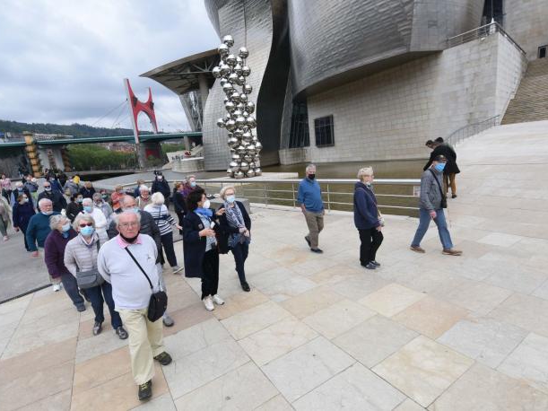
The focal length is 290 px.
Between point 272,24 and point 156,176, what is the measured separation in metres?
26.3

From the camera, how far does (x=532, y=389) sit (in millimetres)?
2316

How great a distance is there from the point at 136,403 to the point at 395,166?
21057 millimetres

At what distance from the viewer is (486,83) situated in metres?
19.1

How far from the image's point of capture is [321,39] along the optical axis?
23.0m

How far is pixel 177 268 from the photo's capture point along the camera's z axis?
18.8ft

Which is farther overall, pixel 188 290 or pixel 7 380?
pixel 188 290

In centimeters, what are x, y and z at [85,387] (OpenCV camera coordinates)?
(-184, 177, 282)

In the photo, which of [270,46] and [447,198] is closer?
[447,198]

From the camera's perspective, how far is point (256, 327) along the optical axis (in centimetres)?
355

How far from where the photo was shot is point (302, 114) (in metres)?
35.1

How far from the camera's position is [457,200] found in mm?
8168

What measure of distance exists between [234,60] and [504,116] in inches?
698

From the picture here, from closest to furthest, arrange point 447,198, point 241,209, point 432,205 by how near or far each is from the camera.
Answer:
point 241,209 < point 432,205 < point 447,198

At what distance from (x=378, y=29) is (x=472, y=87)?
24.5 ft

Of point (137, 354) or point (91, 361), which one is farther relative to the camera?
point (91, 361)

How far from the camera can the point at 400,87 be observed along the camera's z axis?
23397mm

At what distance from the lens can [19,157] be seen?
64108 millimetres

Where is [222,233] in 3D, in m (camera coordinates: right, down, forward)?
(-0.72, 0.40, 4.08)

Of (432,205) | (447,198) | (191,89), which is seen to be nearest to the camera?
(432,205)

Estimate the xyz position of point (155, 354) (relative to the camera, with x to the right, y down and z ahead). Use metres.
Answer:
(-1.23, 1.55, 3.01)

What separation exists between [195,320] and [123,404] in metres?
1.35

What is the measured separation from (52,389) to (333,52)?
82.1 ft
